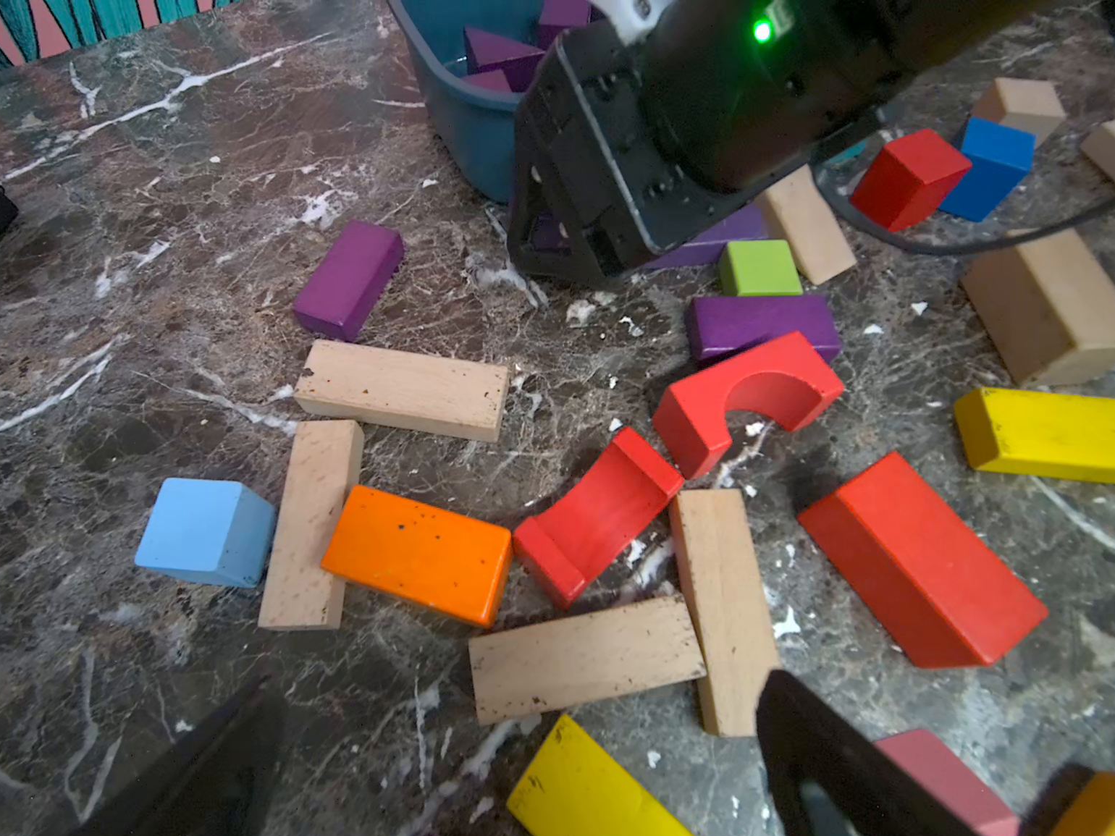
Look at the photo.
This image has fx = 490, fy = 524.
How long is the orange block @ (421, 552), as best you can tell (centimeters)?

6.0 centimeters

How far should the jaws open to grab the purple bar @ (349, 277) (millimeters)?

32 millimeters

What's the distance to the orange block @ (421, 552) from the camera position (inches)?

6.4 inches

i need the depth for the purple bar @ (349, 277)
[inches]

9.2 inches

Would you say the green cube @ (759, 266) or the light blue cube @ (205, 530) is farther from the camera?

the green cube

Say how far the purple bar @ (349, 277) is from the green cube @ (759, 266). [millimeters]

195 millimeters

